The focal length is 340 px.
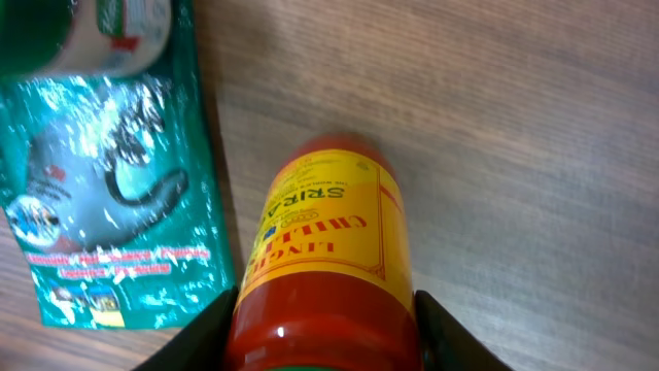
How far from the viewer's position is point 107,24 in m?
0.118

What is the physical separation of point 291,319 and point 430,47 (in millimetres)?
148

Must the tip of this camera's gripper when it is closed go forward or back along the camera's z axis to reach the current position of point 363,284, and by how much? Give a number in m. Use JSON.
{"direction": "back", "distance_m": 0.020}

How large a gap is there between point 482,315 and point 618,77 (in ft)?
0.508

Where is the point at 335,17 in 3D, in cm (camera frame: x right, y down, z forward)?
(0.4, -8.2, 16.3)

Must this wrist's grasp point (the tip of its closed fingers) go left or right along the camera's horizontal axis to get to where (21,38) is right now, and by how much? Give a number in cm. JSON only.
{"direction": "left", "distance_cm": 8.6}

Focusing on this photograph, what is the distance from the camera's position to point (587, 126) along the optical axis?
172 millimetres

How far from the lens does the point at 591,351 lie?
22.2cm

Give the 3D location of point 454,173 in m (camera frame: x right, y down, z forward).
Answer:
(0.072, -0.006, 0.186)

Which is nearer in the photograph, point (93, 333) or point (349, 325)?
point (349, 325)

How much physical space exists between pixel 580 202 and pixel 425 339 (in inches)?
6.60

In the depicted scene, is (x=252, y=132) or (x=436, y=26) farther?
(x=252, y=132)

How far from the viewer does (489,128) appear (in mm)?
176

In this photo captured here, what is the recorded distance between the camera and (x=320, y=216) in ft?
0.293

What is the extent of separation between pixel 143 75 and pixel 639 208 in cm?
27.7

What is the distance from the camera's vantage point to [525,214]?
0.191 metres

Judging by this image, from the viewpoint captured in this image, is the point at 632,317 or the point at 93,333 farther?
the point at 93,333

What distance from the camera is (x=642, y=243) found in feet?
0.630

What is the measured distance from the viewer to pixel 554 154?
0.584 ft

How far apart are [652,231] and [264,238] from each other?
0.225 metres

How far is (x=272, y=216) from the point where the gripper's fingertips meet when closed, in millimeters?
30

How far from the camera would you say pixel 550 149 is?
0.582ft

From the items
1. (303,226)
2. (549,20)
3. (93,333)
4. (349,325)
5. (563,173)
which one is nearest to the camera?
(349,325)

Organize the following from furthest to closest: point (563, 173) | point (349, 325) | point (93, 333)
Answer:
point (93, 333) → point (563, 173) → point (349, 325)

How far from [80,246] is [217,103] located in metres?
0.120

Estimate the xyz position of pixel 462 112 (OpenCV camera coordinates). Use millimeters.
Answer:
(72, -38, 174)

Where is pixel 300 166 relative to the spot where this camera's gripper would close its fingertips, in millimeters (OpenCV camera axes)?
(-9, -41, 19)
